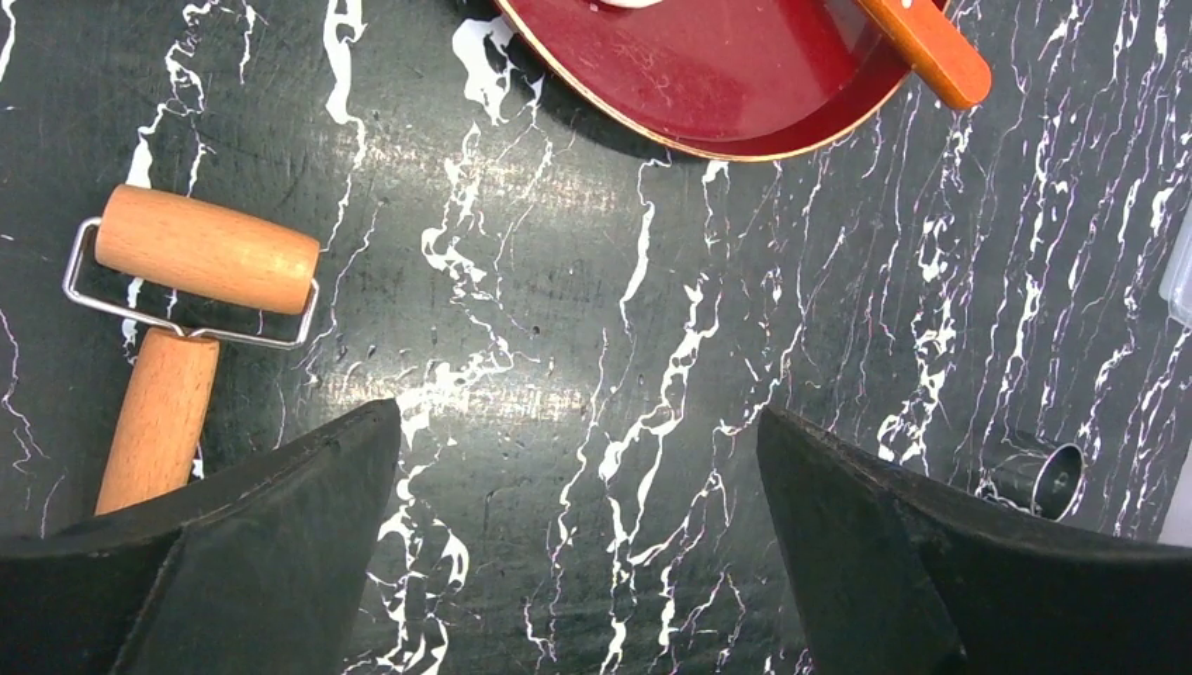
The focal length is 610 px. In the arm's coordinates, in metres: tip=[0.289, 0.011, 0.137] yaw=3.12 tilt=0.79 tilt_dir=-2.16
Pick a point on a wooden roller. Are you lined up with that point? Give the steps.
Wooden roller: pixel (196, 246)
Where the gripper would land, going straight down: (438, 324)
Offset right in the picture ≈ -0.081 m
Offset up in the picture ≈ 0.037 m
Picture right, in the arm's axes = (cos(yaw), sin(yaw)) = (cos(3.12), sin(3.12)) = (-1.000, 0.022)
Picture up, in the arm's axes = (-sin(yaw), cos(yaw)) = (-0.022, -1.000)
Move = offset right × picture right + offset up × picture up = -0.081 × (-1.000, 0.022) + 0.037 × (-0.022, -1.000) = (0.080, -0.039) m
Target = tip + move = (0.289, 0.011) + (0.080, -0.039) = (0.369, -0.028) m
Distance to move = √(0.080² + (-0.039)²) = 0.089 m
Lined up (within 0.02 m)? 0.089 ≥ 0.02, so no
